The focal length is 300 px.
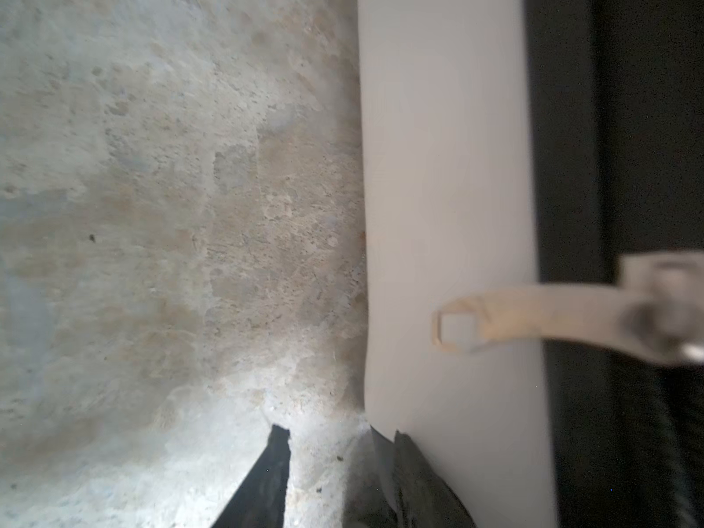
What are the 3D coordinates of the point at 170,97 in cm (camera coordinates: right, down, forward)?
(-6.9, -5.9, 11.3)

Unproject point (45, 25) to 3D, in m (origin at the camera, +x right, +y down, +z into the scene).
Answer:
(-0.097, -0.071, 0.095)

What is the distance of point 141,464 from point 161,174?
98 millimetres

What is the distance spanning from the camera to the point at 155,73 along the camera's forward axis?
0.111 meters

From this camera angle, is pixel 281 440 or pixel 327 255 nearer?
pixel 281 440

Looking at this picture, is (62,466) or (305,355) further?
(305,355)

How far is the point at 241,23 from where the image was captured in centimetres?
12.8

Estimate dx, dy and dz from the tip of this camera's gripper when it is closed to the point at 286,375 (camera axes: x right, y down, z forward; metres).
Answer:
(-0.027, -0.008, 0.039)

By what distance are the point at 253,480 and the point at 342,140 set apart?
137 mm

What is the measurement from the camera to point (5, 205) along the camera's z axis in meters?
0.087

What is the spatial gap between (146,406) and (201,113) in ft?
0.345

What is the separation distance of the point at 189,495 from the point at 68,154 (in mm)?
120

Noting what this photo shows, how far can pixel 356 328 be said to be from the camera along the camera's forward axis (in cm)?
15.1

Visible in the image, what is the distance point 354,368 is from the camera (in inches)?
5.90

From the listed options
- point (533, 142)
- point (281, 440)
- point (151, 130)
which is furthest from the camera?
point (151, 130)

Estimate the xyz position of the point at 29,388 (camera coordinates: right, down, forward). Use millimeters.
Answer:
(-99, 36, 87)

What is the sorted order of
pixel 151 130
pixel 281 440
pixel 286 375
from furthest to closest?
pixel 286 375 → pixel 151 130 → pixel 281 440

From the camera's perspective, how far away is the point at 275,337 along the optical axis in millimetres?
129

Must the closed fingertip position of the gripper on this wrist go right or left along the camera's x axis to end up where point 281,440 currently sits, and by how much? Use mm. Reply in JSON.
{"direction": "left", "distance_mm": 19}

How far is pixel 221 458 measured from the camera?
11.4cm

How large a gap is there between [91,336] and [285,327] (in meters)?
0.067

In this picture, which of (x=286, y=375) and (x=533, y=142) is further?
(x=286, y=375)

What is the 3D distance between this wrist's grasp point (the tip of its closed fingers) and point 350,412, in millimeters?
58

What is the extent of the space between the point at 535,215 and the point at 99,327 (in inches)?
5.16

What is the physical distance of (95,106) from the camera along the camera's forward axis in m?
0.101

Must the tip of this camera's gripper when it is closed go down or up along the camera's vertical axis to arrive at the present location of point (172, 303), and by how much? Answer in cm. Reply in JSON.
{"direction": "up", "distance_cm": 4.1}

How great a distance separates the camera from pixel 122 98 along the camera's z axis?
0.105m
